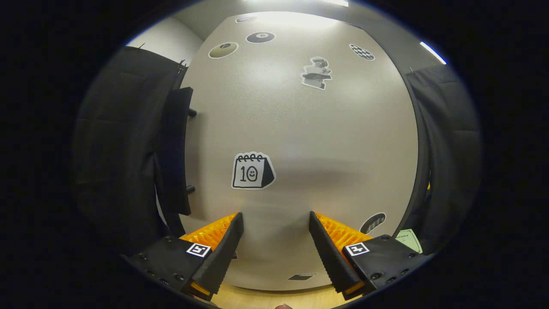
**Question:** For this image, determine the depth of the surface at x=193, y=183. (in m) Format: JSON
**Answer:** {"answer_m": 0.134}

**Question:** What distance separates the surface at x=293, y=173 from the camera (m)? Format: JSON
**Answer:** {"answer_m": 0.137}

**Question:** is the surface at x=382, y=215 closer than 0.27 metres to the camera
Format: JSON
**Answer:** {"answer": true}

